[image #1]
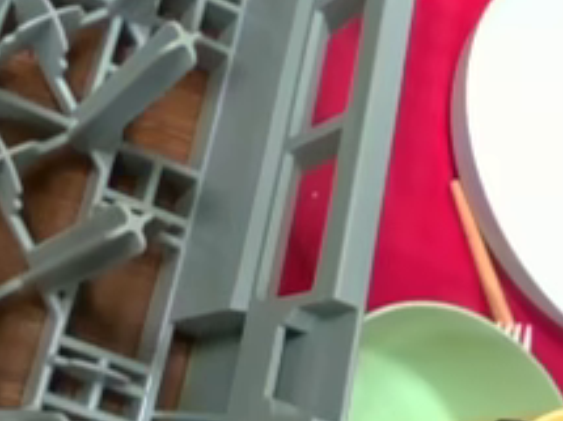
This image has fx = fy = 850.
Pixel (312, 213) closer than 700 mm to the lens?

yes

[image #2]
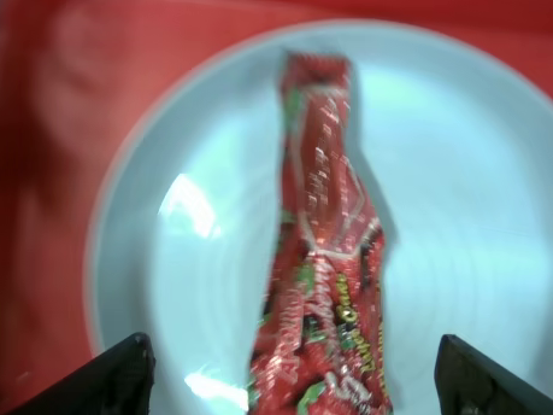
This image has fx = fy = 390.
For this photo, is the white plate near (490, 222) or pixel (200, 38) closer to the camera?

white plate near (490, 222)

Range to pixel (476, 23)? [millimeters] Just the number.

138

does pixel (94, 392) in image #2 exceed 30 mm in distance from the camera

yes

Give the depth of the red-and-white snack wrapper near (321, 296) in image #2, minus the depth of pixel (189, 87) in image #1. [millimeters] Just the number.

-187

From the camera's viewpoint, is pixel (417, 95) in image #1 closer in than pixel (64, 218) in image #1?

no

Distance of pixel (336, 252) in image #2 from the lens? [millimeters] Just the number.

137

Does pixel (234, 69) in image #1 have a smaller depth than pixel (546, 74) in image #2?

no

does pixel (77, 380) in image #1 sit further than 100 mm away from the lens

yes

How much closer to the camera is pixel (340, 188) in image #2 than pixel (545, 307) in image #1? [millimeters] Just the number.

242

